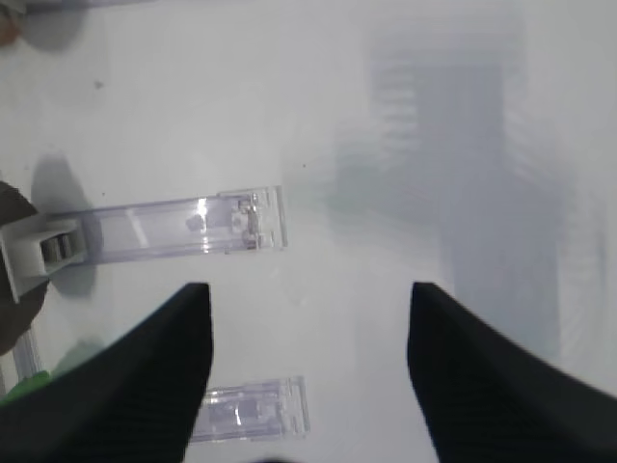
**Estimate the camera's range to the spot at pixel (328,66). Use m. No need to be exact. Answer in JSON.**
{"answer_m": 0.27}

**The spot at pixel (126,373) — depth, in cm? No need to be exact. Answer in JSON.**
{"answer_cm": 8}

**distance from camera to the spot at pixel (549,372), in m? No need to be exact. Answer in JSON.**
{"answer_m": 0.08}

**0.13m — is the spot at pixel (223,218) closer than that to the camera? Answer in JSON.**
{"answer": false}

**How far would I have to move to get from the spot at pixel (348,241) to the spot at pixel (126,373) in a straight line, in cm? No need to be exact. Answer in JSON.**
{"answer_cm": 22}

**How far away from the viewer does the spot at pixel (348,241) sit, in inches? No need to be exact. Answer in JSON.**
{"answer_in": 11}

